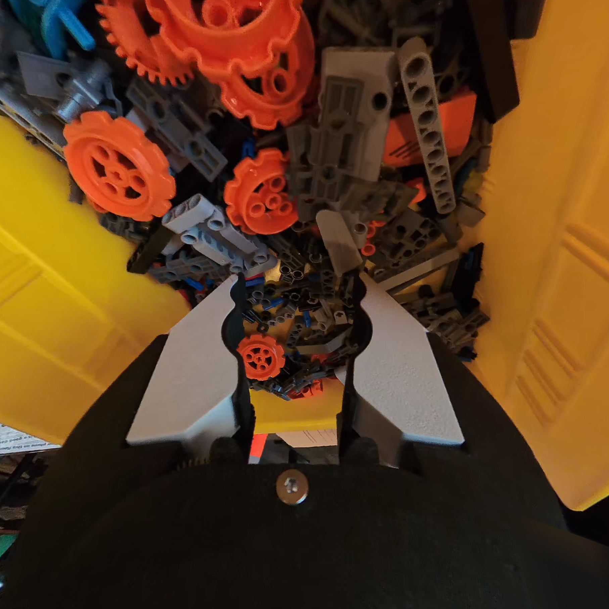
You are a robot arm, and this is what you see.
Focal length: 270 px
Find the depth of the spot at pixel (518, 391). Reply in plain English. Close to 0.152 m.
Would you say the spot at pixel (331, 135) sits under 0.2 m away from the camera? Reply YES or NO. YES
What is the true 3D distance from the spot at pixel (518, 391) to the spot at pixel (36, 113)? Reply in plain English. They're about 0.249 m apart.
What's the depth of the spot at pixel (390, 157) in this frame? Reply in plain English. 0.107 m or so.
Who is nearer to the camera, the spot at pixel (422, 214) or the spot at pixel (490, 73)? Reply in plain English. the spot at pixel (490, 73)
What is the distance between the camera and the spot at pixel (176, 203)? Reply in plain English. 0.119 m from the camera.
